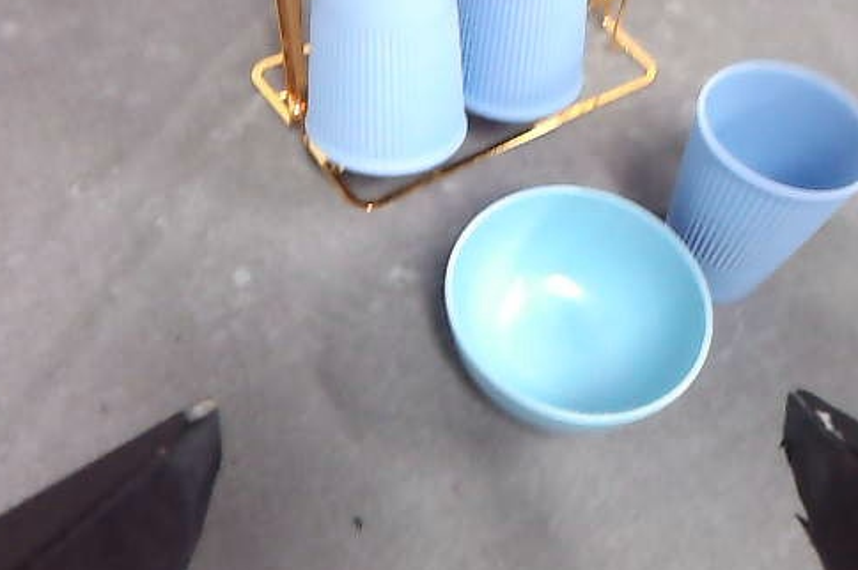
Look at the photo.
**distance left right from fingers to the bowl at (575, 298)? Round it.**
right 3 centimetres

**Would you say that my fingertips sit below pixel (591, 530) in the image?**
no

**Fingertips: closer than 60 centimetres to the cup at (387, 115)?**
yes

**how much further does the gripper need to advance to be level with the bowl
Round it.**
26 centimetres

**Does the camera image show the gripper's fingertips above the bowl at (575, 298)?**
no

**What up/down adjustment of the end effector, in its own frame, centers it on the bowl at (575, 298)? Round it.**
down 11 centimetres

